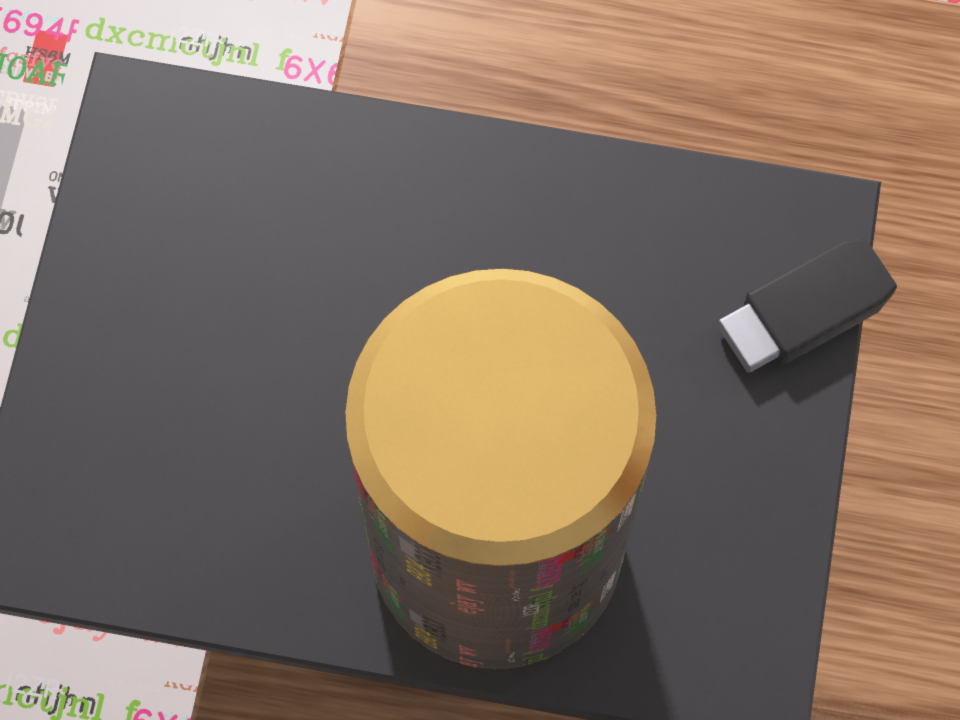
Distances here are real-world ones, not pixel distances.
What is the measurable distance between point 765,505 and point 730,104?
22.4 centimetres

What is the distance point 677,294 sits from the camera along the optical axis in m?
0.594

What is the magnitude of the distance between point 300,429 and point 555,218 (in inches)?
3.64

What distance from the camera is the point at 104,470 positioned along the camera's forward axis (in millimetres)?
578

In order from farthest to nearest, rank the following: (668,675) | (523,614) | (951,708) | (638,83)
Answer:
(638,83)
(951,708)
(668,675)
(523,614)

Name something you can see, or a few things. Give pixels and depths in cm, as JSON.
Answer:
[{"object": "can", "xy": [499, 462], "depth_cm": 45.2}]

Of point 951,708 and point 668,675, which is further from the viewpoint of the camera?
point 951,708

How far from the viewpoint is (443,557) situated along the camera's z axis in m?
0.452

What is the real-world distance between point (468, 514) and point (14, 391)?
0.186m

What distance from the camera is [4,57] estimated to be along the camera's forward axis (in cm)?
152.4

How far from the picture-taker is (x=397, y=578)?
0.504 metres

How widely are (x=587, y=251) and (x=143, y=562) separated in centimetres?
14.8

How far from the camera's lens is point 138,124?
611 millimetres

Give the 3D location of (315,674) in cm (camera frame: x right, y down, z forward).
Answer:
(-5.3, 10.1, 69.3)

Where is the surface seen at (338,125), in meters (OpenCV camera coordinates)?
(-0.040, -0.066, 0.611)

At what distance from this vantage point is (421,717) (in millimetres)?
689

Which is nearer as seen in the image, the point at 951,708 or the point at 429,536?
the point at 429,536

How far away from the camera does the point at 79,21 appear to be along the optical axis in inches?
60.37
